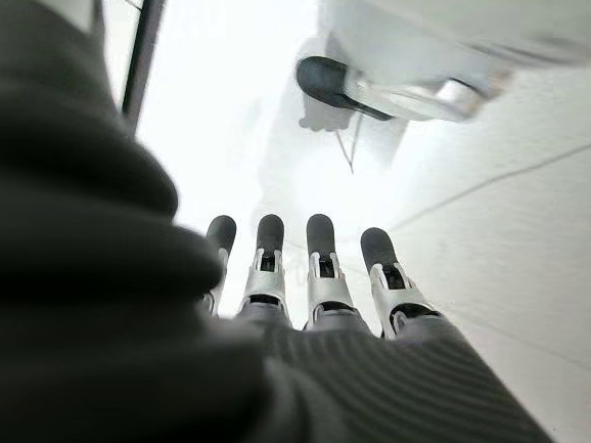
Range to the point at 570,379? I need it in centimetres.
57 centimetres.

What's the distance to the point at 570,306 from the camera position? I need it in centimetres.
55 centimetres.

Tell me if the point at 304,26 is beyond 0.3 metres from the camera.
Yes.

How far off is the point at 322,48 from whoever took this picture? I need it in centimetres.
53 centimetres.

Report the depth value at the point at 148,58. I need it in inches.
21 inches.

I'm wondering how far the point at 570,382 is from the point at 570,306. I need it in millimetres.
145 millimetres.

